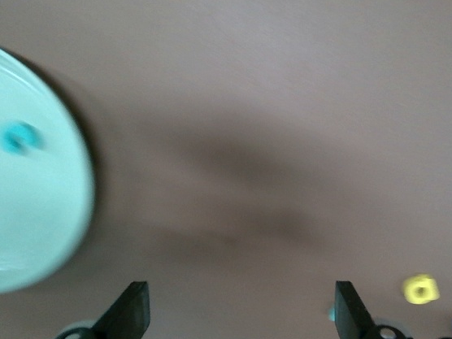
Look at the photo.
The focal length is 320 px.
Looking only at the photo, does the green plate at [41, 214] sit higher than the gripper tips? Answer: Yes.
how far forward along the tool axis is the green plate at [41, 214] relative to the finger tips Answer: 8.9 cm from the fingertips.
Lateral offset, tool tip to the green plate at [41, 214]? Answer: For the green plate at [41, 214]: 16.9 cm to the left.
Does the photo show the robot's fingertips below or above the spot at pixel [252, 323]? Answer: The robot's fingertips appear above the spot at pixel [252, 323] in the photo.
